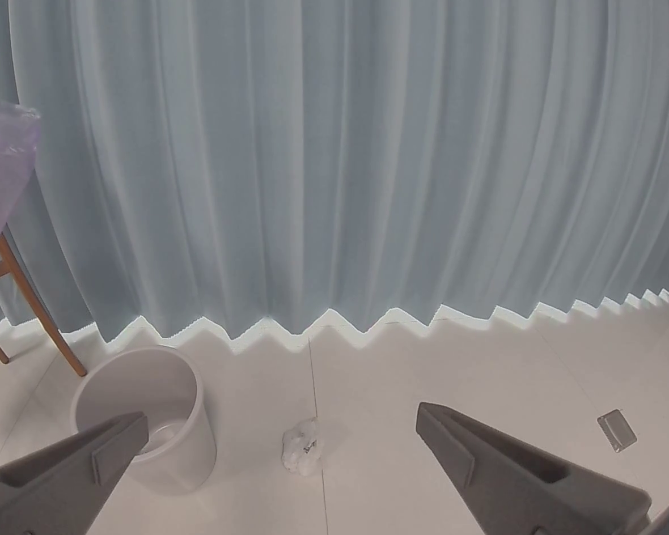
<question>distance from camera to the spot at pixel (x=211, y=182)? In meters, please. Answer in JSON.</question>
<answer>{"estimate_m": 0.541}</answer>
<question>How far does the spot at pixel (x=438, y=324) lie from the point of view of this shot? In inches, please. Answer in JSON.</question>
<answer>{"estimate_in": 35.0}</answer>
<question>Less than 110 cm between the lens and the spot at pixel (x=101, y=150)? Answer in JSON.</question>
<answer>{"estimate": true}</answer>
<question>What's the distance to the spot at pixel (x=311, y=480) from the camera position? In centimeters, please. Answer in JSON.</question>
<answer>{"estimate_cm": 48.9}</answer>
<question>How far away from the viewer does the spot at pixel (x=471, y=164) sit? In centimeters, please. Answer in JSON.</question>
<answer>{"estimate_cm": 62.1}</answer>
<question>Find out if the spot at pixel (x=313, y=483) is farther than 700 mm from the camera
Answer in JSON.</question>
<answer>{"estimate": false}</answer>
